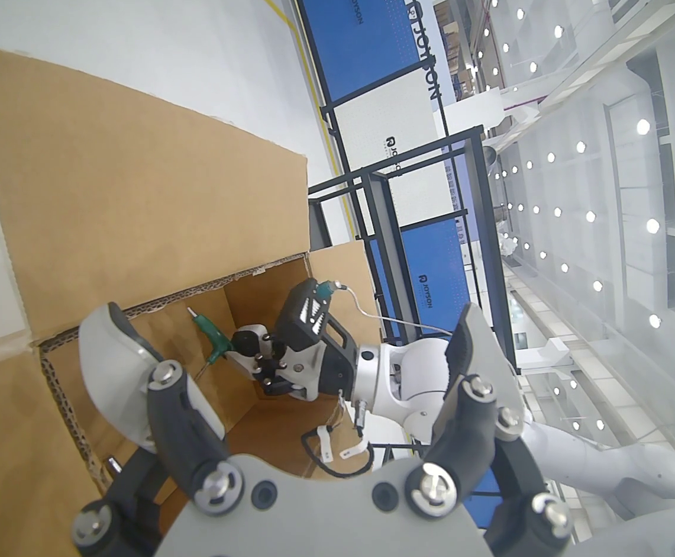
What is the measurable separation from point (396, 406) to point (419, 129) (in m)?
2.993

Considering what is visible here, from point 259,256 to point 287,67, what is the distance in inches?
110.38

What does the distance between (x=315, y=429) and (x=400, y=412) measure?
12.4 centimetres

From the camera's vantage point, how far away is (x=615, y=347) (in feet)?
14.492

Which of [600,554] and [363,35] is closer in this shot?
[600,554]

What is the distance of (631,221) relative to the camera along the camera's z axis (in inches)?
159.05

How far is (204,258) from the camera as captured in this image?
0.642 ft

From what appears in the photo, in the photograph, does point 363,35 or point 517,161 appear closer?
point 363,35

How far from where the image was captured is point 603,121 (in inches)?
165.61

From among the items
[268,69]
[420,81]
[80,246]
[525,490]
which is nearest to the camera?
[525,490]

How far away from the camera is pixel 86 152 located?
12.3cm

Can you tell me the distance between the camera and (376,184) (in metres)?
1.069

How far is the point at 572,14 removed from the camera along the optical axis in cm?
384.7

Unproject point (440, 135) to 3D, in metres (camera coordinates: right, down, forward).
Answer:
(0.973, -1.353, 2.750)

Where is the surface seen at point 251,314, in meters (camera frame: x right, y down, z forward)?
(-0.134, 0.056, 0.431)

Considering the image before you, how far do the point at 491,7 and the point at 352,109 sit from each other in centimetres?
389.7

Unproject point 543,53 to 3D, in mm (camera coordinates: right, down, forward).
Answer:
(3254, -3546, 4422)

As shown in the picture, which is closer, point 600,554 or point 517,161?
point 600,554

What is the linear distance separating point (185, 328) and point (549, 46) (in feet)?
21.027

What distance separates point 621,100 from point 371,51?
12.908 feet

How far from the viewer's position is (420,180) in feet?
9.517

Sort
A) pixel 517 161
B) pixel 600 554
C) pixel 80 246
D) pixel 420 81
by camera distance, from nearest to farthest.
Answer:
pixel 80 246, pixel 600 554, pixel 420 81, pixel 517 161

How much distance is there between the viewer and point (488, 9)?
178.72 inches
